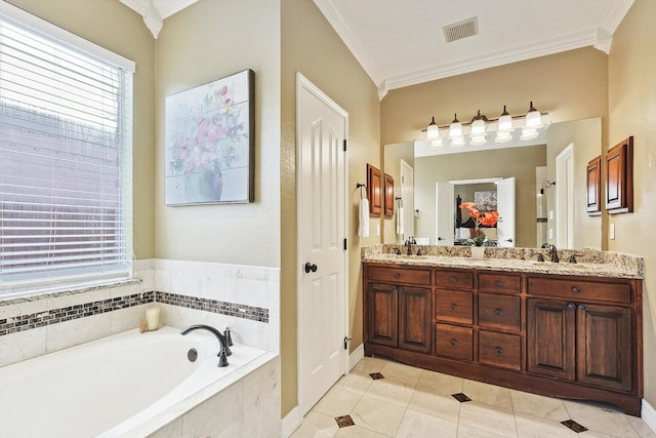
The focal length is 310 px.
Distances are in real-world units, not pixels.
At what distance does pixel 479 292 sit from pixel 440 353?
61 cm

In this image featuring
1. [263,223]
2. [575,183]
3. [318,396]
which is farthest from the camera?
[575,183]

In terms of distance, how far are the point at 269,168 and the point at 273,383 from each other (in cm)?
120

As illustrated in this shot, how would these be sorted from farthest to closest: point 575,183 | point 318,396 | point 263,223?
point 575,183
point 318,396
point 263,223

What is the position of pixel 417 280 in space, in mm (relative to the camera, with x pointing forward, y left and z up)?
(2641, -771, -528)

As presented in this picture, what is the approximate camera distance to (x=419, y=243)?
125 inches

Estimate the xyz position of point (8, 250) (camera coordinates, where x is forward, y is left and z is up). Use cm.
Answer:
(164, 170, -17)

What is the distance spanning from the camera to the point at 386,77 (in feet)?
10.6

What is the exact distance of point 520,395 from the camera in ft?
7.34

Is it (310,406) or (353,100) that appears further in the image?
(353,100)

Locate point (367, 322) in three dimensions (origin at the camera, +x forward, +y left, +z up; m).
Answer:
(2.88, -0.37, -0.97)

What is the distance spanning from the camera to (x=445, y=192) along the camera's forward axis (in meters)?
3.11

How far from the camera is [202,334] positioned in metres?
2.01

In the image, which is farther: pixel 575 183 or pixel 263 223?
pixel 575 183

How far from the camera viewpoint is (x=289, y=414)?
5.98 ft

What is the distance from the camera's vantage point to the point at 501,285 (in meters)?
2.36

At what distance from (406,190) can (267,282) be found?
78.5 inches

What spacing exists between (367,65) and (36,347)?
10.5 ft

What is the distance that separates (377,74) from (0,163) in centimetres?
295

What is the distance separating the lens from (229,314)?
76.7 inches

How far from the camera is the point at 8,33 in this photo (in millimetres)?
1624

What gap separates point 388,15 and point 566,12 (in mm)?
1304
